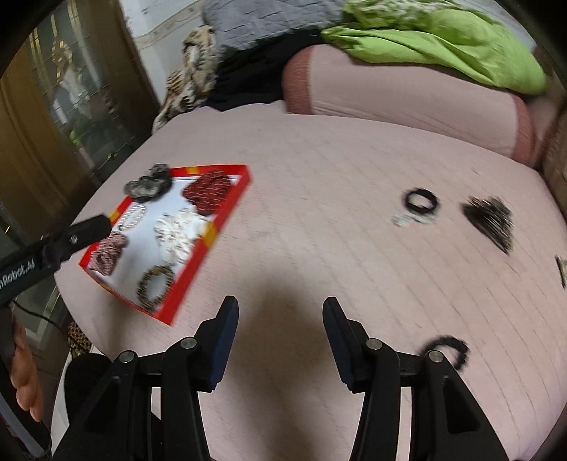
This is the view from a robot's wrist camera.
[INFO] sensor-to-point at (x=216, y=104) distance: 25.3 in
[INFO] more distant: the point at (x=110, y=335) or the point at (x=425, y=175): the point at (x=425, y=175)
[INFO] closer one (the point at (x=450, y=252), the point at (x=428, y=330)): the point at (x=428, y=330)
